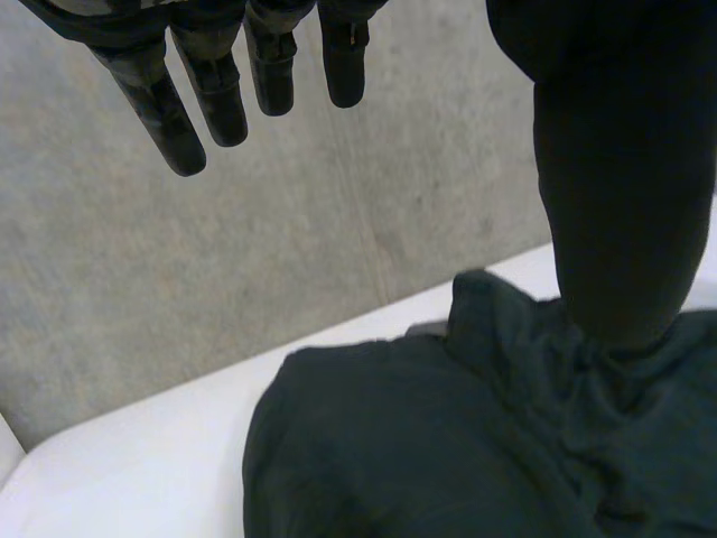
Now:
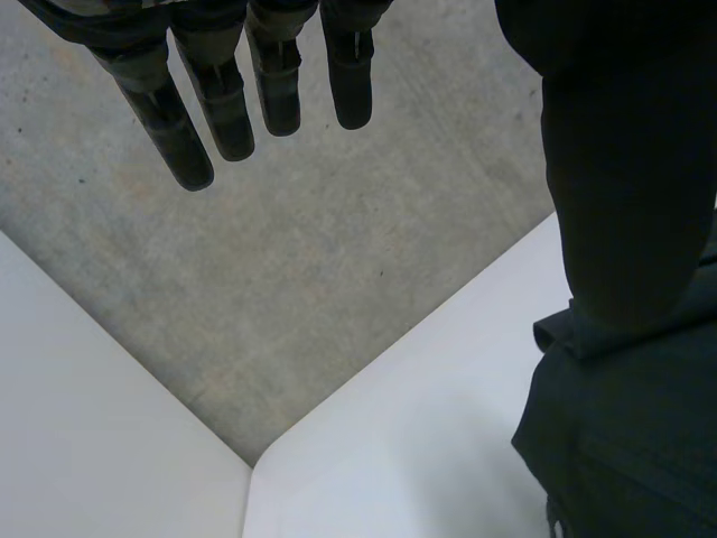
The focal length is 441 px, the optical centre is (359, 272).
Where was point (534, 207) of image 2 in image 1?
[406, 283]
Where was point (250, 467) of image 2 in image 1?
[24, 451]
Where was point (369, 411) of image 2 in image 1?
[179, 426]
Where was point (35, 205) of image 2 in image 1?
out of view
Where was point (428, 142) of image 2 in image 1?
[333, 190]
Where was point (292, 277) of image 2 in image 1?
[153, 266]
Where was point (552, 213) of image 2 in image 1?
[418, 294]
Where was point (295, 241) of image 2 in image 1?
[169, 232]
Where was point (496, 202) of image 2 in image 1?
[374, 266]
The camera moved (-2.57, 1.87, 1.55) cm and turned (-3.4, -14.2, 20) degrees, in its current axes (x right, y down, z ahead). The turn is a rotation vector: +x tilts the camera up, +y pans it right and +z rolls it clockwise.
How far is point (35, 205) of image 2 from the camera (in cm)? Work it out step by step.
In image 1: out of view, so can't triangulate
Depth ≈ 59.7 cm
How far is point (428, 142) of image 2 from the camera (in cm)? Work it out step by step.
In image 1: (333, 190)
Lens distortion: small
Without the rotation = (333, 190) rotated by (3.4, 14.2, -20) degrees = (409, 157)
Parallax in x = 409 - 428 = -19 px
Pixels from centre = 409 - 359 = 50 px
Depth = (focal length × move right - pixels from centre × move ahead) / parallax = (441 × (-2.57) - 50 × 1.55) / (-19) = (-1133.37 - 77.5) / (-19) = -1210.87 / (-19) = 63.7 cm
